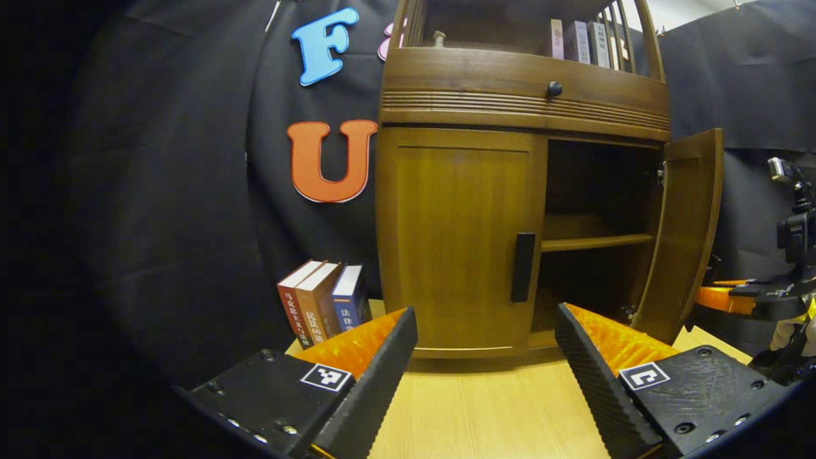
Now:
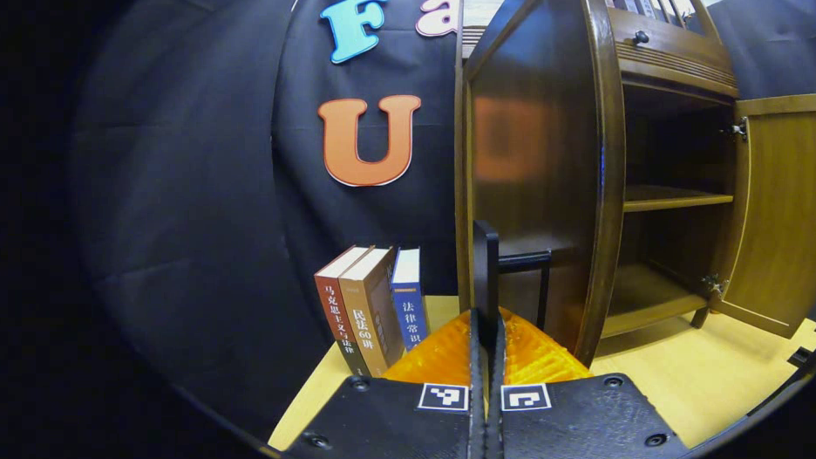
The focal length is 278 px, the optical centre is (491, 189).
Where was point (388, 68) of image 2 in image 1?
[349, 92]
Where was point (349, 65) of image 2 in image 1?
[315, 88]
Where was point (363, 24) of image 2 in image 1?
[330, 48]
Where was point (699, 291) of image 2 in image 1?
[619, 317]
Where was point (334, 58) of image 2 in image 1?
[302, 80]
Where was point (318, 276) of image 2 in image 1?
[280, 285]
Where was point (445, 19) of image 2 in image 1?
hidden
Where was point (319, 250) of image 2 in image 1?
[288, 257]
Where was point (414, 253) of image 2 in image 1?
[357, 269]
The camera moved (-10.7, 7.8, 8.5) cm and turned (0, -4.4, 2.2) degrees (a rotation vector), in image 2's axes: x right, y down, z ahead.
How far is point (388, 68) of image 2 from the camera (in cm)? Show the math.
In image 1: (349, 92)
Lens distortion: too large to triangulate
Estimated depth ≈ 75.0 cm
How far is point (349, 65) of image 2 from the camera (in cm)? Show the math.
In image 1: (315, 88)
Lens distortion: too large to triangulate
Estimated depth ≈ 72.1 cm
